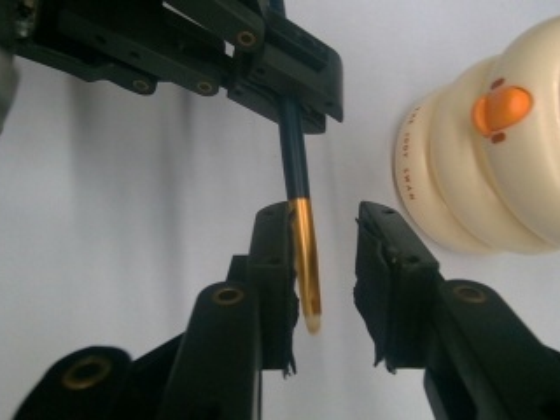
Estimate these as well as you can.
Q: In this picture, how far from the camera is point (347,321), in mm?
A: around 207 millimetres
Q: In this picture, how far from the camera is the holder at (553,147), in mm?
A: around 133 millimetres
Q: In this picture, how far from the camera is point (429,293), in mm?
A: around 76 millimetres
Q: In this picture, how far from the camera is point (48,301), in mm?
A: around 169 millimetres
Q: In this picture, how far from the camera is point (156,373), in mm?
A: around 63 millimetres
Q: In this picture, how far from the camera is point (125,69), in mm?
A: around 127 millimetres
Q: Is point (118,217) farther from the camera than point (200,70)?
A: yes
